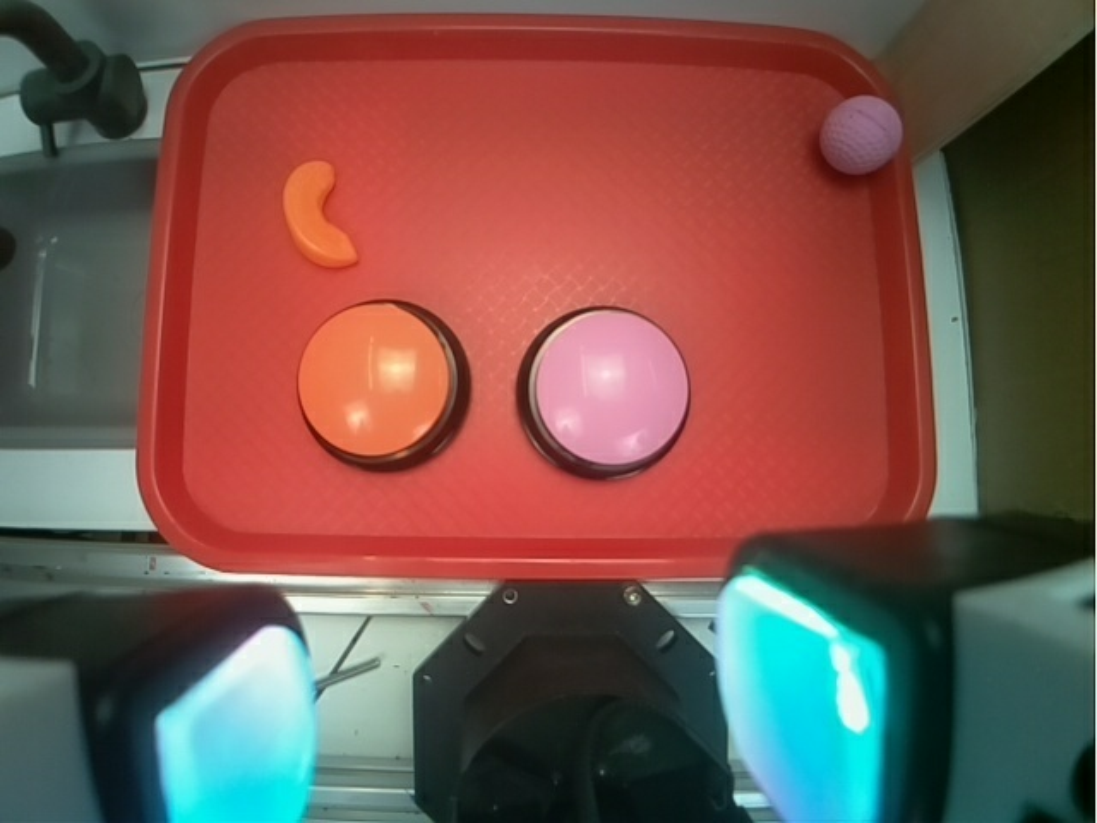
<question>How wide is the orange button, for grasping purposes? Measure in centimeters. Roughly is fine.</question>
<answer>about 8 centimetres</answer>
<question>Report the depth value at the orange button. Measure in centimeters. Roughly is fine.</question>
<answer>about 27 centimetres</answer>
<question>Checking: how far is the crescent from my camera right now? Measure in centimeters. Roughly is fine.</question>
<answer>about 29 centimetres</answer>
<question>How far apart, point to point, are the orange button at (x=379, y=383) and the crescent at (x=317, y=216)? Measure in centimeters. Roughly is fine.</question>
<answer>about 10 centimetres</answer>
